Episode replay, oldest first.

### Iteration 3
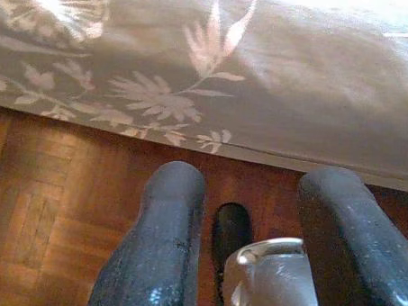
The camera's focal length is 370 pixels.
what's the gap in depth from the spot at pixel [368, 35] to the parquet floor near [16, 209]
43.3 cm.

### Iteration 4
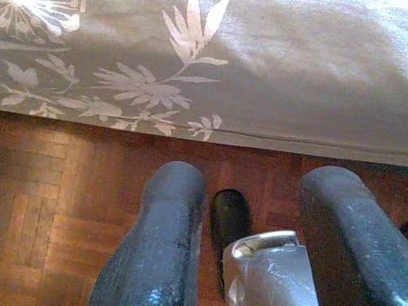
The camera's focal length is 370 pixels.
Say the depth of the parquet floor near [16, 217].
67.5 cm.
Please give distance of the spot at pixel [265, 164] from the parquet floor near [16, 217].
46.9 cm.
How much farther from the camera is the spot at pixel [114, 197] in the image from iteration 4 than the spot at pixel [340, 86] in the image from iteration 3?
40.7 cm.
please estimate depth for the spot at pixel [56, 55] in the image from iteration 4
30.1 cm.
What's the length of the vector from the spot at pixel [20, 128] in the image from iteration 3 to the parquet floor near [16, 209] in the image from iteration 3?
15.0 cm.
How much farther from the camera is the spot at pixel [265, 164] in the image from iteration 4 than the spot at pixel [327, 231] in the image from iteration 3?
57.7 cm.
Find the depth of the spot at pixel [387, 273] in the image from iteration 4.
5.8 cm.
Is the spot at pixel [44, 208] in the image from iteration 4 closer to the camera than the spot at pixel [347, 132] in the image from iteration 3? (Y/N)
N.
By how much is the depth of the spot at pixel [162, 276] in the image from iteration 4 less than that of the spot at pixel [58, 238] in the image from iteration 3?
60.8 cm.
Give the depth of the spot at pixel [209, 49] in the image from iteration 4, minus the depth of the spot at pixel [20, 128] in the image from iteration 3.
-42.3 cm.
